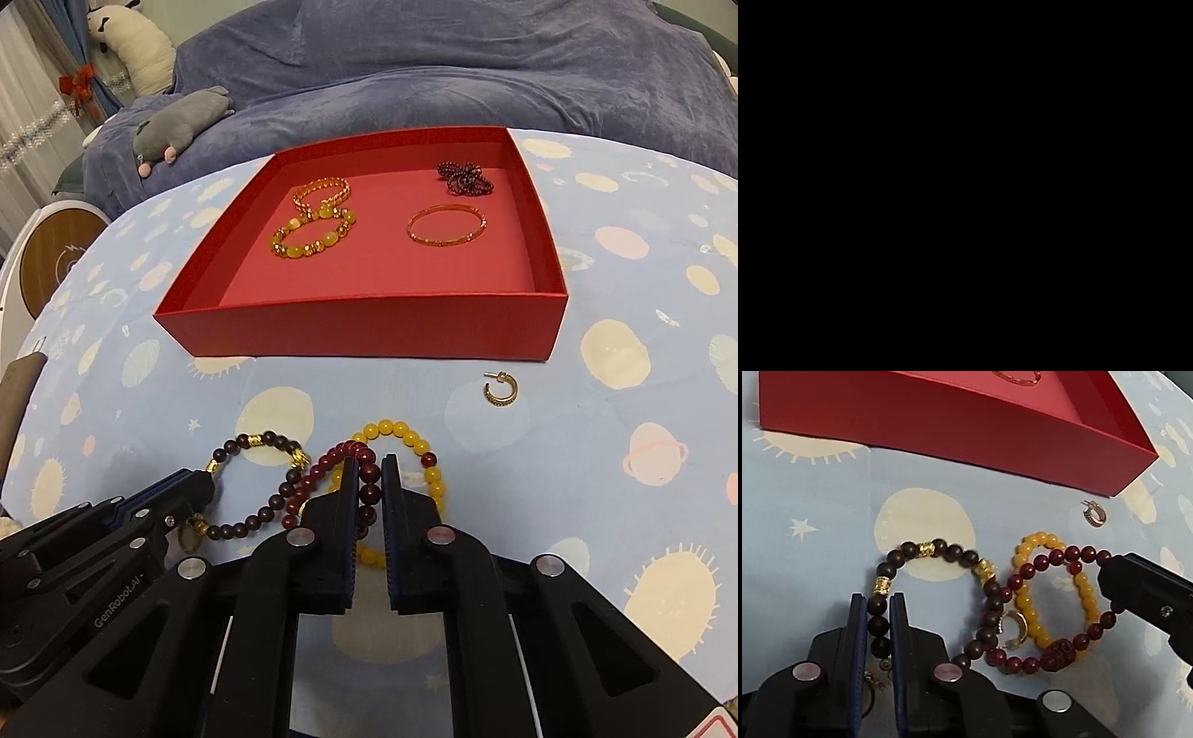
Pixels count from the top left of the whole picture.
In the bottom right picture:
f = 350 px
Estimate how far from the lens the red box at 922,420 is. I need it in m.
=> 0.157 meters.
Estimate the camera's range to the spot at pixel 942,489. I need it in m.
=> 0.177 meters.
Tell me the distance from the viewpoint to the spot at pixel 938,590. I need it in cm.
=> 15.3 centimeters.
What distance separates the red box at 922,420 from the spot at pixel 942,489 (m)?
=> 0.037 meters.
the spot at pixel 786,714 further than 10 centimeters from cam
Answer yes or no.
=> No.
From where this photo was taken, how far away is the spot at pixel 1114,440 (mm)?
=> 185 millimeters.
